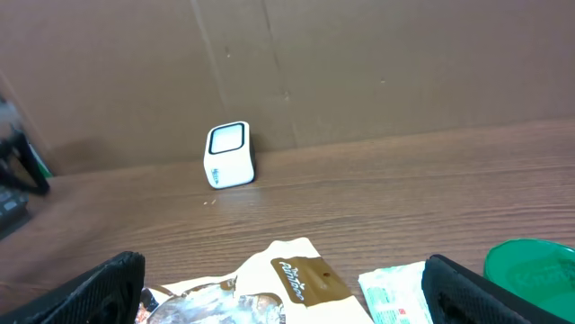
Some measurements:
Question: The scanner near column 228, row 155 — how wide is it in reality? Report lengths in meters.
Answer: Roughly 0.095 m.

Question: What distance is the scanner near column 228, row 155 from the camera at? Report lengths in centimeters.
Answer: I'd estimate 53.7 cm.

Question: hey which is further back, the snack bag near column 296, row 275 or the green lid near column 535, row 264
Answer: The snack bag is farther.

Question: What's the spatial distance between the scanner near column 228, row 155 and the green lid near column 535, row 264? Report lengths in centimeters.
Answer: Roughly 44.7 cm.

